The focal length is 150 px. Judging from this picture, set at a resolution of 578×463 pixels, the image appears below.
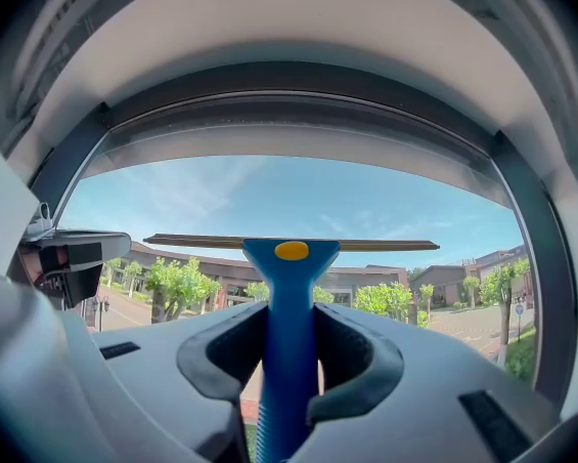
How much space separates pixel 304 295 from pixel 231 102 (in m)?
0.520

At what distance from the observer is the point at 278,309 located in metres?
0.088

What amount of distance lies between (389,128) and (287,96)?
1.092ft

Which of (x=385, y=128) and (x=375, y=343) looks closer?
(x=375, y=343)

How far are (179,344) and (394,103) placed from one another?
1.940 feet

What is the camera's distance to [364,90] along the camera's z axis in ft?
1.001

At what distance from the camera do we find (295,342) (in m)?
0.077

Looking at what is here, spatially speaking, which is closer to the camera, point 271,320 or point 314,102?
point 271,320

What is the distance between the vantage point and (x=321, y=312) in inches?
3.41

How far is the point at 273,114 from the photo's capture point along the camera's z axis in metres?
0.412

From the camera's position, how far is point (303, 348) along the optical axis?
0.075 meters

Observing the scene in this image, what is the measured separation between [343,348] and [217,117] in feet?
2.055

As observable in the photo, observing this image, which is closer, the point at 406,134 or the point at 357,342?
the point at 357,342

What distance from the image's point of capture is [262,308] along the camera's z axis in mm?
88

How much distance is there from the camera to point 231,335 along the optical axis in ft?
0.202

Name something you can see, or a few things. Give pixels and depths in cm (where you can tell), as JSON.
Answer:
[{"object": "squeegee", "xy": [291, 276], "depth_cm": 10.3}, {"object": "window glass", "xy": [275, 194]}]

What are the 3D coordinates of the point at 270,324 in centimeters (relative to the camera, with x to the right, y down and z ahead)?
(-1.1, 5.5, 8.5)

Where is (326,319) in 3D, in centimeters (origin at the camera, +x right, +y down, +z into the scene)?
(2.2, 5.1, 8.2)
